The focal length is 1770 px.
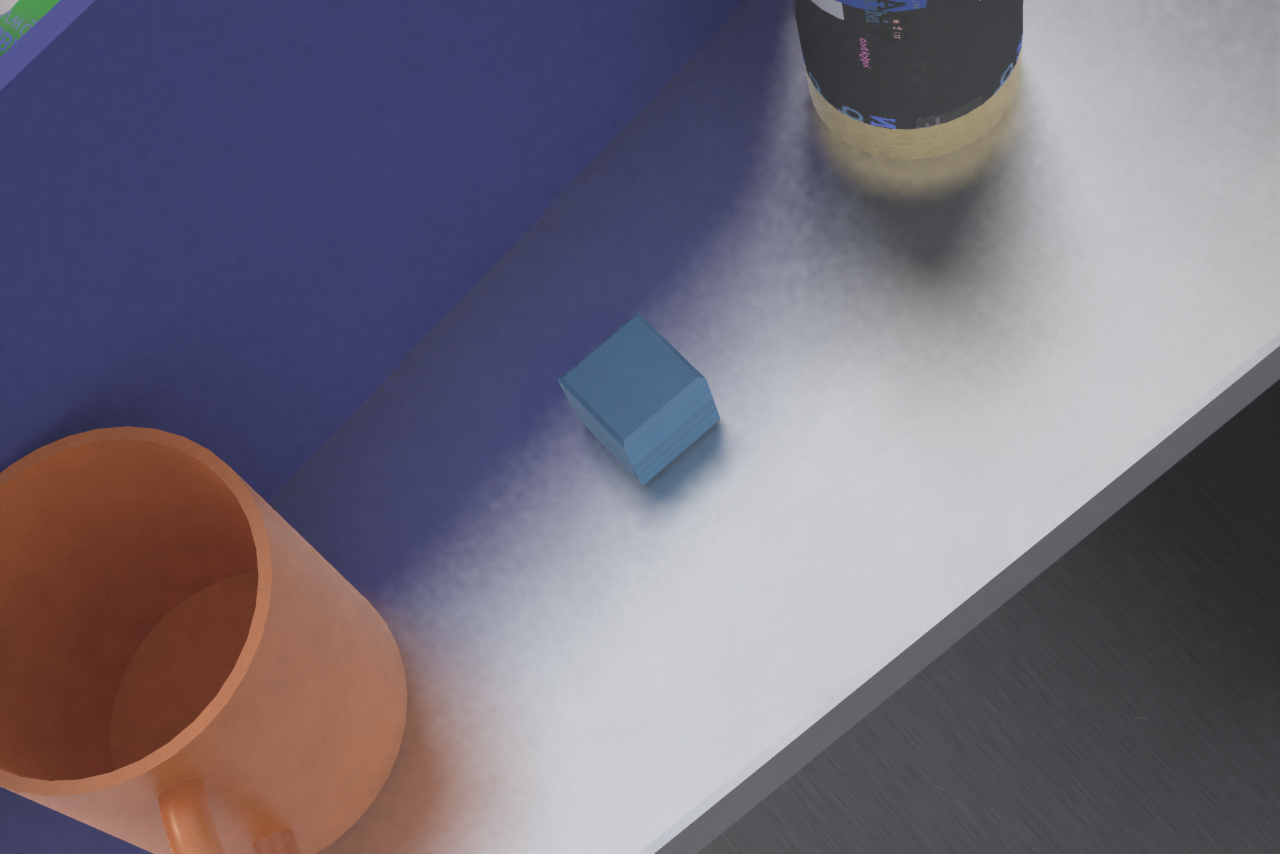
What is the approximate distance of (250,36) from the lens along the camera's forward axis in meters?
0.373

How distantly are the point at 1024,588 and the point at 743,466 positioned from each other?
769mm

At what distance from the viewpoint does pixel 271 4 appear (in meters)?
0.372

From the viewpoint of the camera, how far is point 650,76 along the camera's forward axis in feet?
1.648

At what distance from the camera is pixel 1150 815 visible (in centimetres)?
111.0

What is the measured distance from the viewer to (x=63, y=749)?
42.6 cm

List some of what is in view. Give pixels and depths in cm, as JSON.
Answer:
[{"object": "cube", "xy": [640, 398], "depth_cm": 44.1}]

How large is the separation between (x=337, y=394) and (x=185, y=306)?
7.4 centimetres

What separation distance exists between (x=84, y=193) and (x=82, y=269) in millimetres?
19

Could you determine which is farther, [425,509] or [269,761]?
[425,509]

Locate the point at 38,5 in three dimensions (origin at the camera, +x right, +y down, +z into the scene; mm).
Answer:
(-152, -107, 449)

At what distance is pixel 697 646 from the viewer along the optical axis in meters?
0.440

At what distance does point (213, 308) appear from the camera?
0.415 m

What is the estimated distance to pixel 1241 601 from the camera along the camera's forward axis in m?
1.154

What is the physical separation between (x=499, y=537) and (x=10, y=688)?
4.92 inches

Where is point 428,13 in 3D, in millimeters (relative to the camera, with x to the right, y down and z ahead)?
(-49, -96, 413)

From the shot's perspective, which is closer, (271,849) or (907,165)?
(271,849)

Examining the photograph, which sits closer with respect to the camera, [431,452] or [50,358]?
[50,358]
